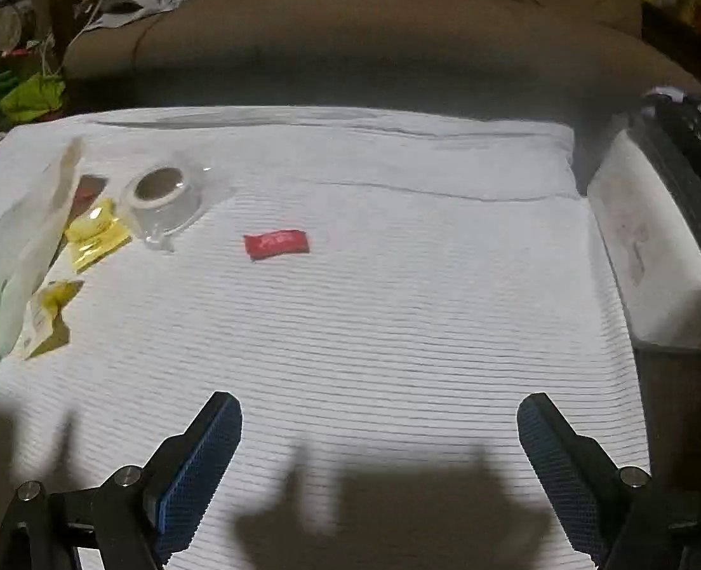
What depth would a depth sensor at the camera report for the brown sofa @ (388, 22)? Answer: 71.4 cm
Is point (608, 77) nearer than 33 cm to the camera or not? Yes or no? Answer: no
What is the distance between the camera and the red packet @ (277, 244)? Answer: 28.5 cm
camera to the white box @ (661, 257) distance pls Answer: 19.2 cm
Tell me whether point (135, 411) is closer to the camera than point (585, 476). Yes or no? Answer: no
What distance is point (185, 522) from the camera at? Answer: 7.1 cm
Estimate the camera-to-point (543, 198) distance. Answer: 30.7 cm
